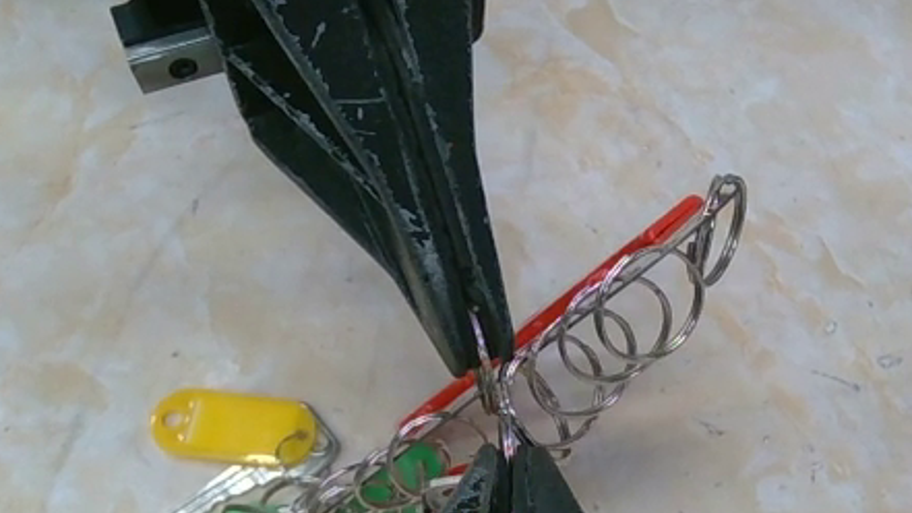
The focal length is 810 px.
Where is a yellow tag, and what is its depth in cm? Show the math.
Pixel: (205, 425)
Edges: (151, 417), (321, 439)
Apparent size = sqrt((321 - 151)^2 + (439 - 417)^2) = 171 px
Actual size: about 5.1 cm
Depth = focal length * actual size / apparent size = 810 * 5.1 / 171 = 24.2 cm
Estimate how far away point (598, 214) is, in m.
0.309
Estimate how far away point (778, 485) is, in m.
0.272
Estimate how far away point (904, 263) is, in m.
0.327
